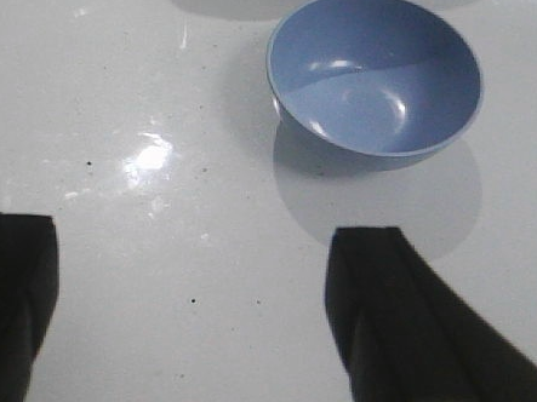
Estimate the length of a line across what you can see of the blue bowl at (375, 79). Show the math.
Real size ≈ 13.3 cm
Edge pixels: (270, 45), (475, 114)
Apparent size = √((475 − 270)² + (114 − 45)²) = 216 px
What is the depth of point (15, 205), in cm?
38.4
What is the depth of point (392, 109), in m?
0.419
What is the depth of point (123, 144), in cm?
40.9
